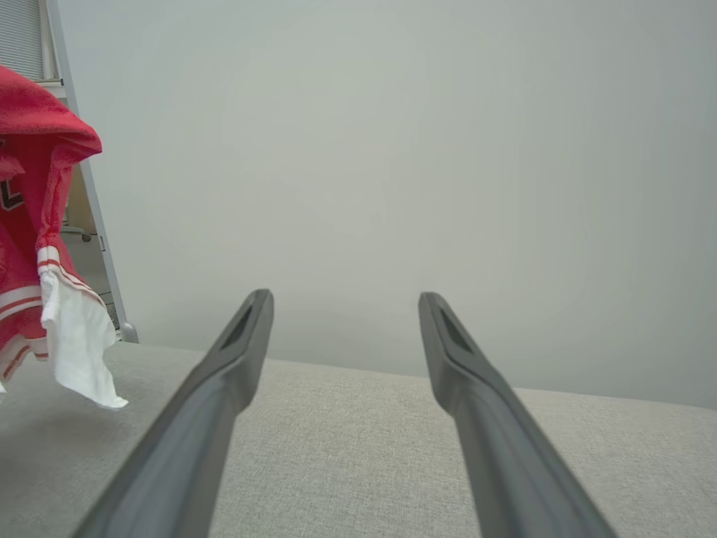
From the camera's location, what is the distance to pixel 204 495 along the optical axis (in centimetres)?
6.2

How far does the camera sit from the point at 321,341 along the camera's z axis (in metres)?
0.712

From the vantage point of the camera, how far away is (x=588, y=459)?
1.099 feet

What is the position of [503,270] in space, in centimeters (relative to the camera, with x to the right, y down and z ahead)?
(22.1, 0.3, 57.9)

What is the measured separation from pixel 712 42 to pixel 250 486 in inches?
26.89

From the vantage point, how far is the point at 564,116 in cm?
49.4

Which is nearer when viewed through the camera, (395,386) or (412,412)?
(412,412)

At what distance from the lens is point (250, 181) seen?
64.6 centimetres

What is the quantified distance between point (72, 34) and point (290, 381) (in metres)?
0.776

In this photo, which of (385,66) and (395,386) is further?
(385,66)

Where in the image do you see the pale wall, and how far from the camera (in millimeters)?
(454,149), 542 millimeters

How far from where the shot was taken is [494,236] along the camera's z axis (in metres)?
0.566

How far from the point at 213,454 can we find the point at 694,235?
643mm

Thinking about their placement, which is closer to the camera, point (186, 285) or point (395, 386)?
point (395, 386)

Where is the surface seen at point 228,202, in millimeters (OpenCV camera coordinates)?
(-243, -126, 671)

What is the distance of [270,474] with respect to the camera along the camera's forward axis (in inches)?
11.82

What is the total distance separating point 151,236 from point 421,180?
1.874 ft

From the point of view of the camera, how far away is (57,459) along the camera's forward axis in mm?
303
